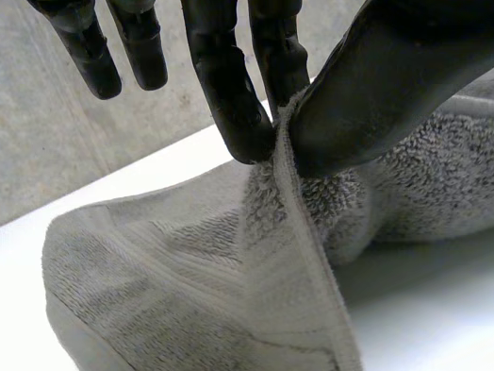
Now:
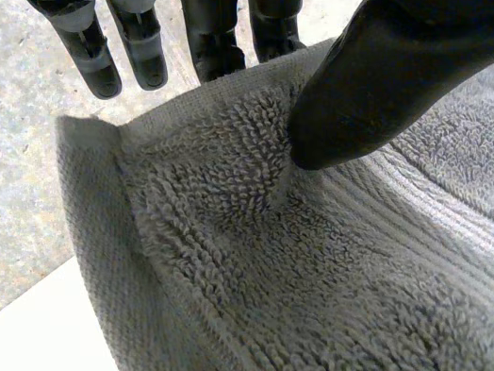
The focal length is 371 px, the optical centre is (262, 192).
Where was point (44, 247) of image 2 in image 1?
out of view
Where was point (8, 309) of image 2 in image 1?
out of view
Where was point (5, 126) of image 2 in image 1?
out of view
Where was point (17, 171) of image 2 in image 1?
out of view
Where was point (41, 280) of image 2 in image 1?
out of view
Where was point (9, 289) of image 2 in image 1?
out of view
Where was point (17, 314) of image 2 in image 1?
out of view
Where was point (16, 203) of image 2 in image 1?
out of view
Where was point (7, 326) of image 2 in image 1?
out of view
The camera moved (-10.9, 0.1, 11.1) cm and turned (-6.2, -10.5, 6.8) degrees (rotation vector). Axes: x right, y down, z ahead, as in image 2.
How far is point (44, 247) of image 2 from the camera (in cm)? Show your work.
Same point in image 1: out of view, so can't triangulate
Estimated depth ~ 49.9 cm
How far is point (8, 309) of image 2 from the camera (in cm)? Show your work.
Same point in image 1: out of view, so can't triangulate
Estimated depth ~ 46.9 cm
